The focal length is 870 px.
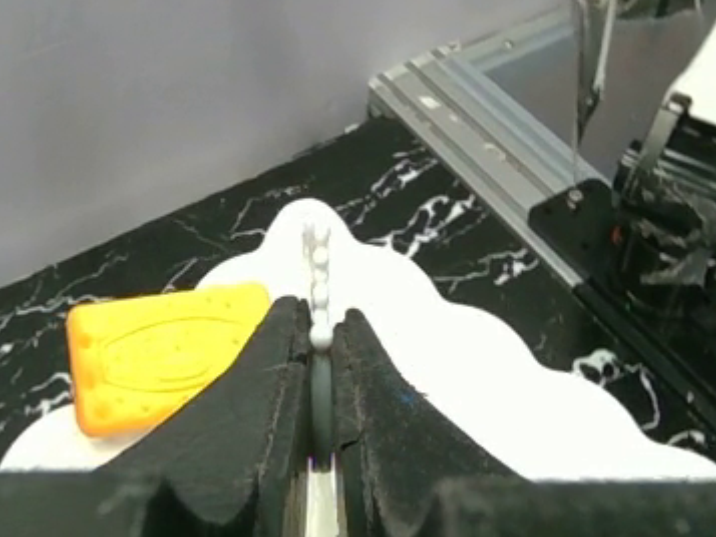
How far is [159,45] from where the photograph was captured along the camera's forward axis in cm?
56.5

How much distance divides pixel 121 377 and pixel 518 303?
397mm

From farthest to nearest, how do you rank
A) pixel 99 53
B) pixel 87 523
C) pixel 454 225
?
pixel 454 225
pixel 99 53
pixel 87 523

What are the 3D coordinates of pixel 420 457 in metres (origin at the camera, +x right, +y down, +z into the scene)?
(0.006, 0.018, 0.083)

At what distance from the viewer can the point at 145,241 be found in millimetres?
625

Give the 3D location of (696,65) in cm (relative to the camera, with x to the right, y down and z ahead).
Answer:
(18.7, -11.3, 47.7)

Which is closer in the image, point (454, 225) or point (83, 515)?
point (83, 515)

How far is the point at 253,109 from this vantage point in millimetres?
658

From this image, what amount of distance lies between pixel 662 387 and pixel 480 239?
0.521 feet

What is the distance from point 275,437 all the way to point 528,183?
1.938 ft

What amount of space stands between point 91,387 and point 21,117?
373mm

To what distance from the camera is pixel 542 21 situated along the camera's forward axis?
788 millimetres

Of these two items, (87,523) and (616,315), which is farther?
(616,315)

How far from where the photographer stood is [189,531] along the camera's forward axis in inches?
1.65

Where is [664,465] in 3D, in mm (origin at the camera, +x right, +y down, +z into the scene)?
(172, 110, 499)

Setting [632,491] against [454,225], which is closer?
[632,491]

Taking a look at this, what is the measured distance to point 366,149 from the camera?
0.685 meters

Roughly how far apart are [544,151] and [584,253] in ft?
0.365

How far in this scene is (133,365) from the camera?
23.1 cm

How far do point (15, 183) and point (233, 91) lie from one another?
0.168m

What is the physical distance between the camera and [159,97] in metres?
0.595

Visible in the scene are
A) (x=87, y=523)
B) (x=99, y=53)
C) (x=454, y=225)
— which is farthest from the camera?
(x=454, y=225)

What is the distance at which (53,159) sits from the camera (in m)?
0.582
